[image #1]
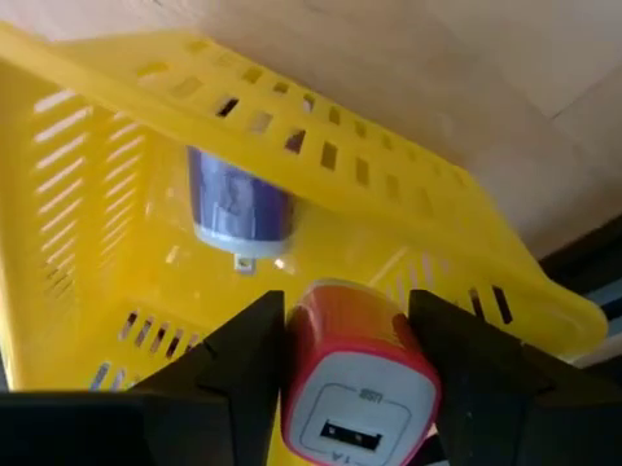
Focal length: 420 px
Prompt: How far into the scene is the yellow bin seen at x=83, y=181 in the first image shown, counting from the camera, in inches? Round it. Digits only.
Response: 4

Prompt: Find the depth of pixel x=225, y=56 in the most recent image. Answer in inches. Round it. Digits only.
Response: 4

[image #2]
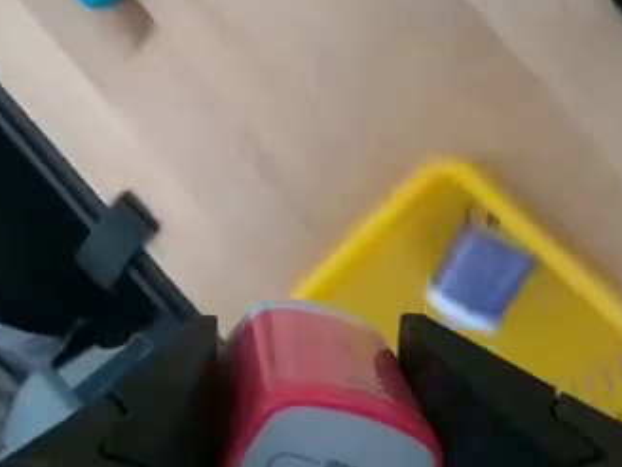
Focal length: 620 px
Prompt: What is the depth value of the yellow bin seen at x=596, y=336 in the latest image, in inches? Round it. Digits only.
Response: 9

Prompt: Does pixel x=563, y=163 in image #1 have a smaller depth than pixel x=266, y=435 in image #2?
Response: No

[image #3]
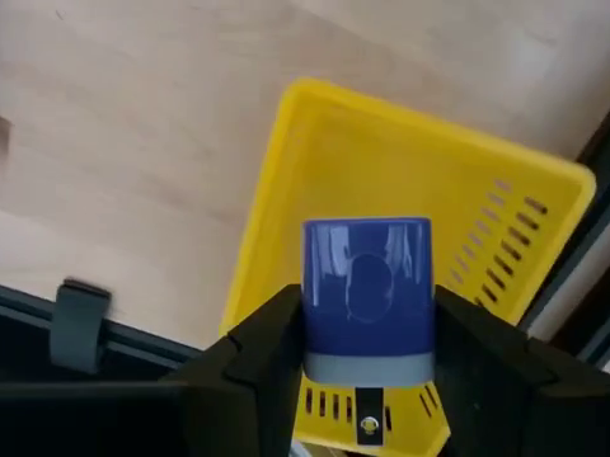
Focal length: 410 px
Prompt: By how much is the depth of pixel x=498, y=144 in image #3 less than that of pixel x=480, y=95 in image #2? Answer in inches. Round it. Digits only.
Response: 3

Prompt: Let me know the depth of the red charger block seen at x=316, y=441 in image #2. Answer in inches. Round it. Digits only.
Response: 3

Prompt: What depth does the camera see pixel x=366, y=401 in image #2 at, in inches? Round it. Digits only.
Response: 3

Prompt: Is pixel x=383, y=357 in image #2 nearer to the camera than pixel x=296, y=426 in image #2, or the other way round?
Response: pixel x=296, y=426 in image #2

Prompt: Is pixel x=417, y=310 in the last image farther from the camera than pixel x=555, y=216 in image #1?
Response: No

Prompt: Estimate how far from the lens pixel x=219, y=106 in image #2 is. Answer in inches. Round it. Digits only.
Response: 10

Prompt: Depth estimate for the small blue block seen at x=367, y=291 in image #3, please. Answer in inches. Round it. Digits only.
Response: 3

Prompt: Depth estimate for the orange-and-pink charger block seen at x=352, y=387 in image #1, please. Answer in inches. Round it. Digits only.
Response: 3

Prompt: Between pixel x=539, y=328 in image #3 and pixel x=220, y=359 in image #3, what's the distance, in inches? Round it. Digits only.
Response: 8

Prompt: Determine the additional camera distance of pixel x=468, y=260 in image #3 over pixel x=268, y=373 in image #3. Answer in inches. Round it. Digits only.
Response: 5

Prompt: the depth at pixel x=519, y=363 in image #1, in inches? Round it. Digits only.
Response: 3

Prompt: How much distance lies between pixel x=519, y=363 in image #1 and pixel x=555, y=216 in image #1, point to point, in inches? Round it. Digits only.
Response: 3

